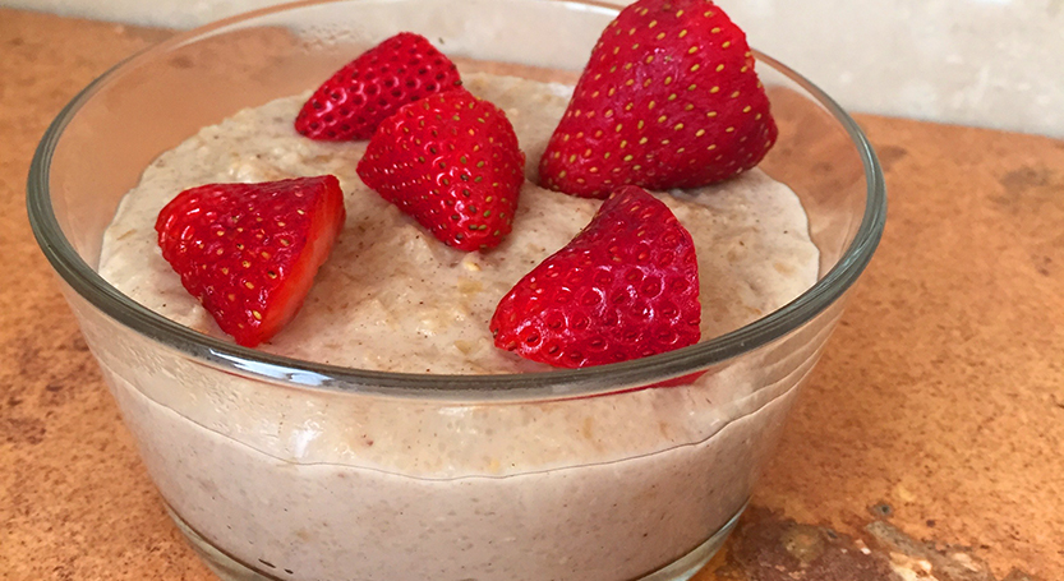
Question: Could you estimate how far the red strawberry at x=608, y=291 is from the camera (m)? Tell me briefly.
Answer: Looking through the camera, the red strawberry at x=608, y=291 is about 0.219 meters away.

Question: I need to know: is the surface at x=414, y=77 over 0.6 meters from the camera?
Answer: No.

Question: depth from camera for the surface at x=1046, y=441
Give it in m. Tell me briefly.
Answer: Measured from the camera, the surface at x=1046, y=441 is 0.289 meters away.

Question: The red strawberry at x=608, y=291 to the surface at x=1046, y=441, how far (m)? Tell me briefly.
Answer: The 3D distance between the red strawberry at x=608, y=291 and the surface at x=1046, y=441 comes to 0.118 meters.

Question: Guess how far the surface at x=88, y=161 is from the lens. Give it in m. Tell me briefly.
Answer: In camera coordinates, the surface at x=88, y=161 has a depth of 0.269 meters.

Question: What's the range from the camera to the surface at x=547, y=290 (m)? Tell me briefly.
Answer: From where the picture was taken, the surface at x=547, y=290 is about 0.221 meters away.

